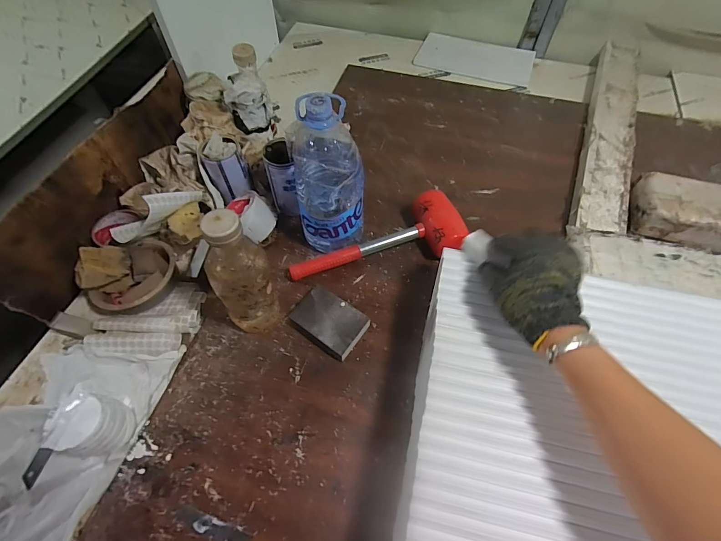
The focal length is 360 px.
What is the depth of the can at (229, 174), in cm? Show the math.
Edges: (210, 135), (242, 196)
Physical size: about 12.2 cm
Apparent size = sqrt((242 - 210)^2 + (196 - 135)^2) = 69 px
Depth = focal length * physical size / apparent size = 360 * 12.2 / 69 = 63.7 cm
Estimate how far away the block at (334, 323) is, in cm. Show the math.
Edges: (300, 300), (357, 343)
Physical size: about 10.7 cm
Apparent size = sqrt((357 - 300)^2 + (343 - 300)^2) = 71 px
Depth = focal length * physical size / apparent size = 360 * 10.7 / 71 = 54.3 cm
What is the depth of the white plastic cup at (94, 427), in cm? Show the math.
Edges: (43, 425), (137, 425)
Physical size: about 11.8 cm
Apparent size = 137 - 43 = 94 px
Depth = focal length * physical size / apparent size = 360 * 11.8 / 94 = 45.2 cm
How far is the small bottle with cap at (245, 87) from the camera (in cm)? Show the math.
Edges: (233, 46), (260, 132)
Physical size: about 16.5 cm
Apparent size = sqrt((260 - 233)^2 + (132 - 46)^2) = 90 px
Depth = focal length * physical size / apparent size = 360 * 16.5 / 90 = 66.0 cm
